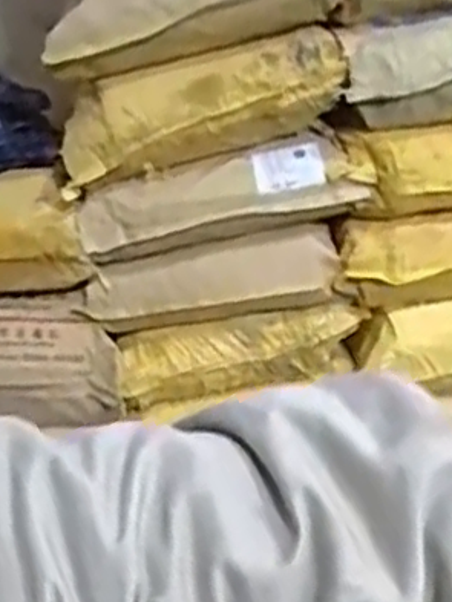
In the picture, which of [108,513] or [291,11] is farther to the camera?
[291,11]

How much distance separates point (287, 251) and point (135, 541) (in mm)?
1097

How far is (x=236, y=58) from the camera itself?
123.2cm

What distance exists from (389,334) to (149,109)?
1.663 ft

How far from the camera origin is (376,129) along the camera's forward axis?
1.231 metres

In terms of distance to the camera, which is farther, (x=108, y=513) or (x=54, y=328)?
(x=54, y=328)

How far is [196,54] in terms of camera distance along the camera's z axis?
1216 millimetres

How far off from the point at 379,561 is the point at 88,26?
1.048 meters

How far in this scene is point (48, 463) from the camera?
0.240m

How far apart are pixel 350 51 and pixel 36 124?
498 mm

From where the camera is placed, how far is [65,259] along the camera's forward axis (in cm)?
128.9

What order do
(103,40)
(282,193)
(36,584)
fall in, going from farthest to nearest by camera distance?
1. (282,193)
2. (103,40)
3. (36,584)

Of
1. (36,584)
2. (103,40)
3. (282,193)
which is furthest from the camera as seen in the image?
(282,193)

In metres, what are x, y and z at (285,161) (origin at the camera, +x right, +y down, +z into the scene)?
(0.087, -0.203, 1.270)

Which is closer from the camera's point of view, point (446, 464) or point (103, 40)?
point (446, 464)

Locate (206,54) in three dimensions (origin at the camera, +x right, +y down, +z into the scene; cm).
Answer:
(-2.8, -34.2, 121.8)

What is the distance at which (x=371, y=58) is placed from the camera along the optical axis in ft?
3.876

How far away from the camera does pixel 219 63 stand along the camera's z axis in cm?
123.2

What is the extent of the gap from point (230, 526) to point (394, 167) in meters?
1.082

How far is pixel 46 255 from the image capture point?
1.284 meters

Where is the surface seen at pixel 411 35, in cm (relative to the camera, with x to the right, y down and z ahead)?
(25.8, -36.8, 121.7)

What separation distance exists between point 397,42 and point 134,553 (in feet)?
3.592

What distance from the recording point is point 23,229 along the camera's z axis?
1.266 metres
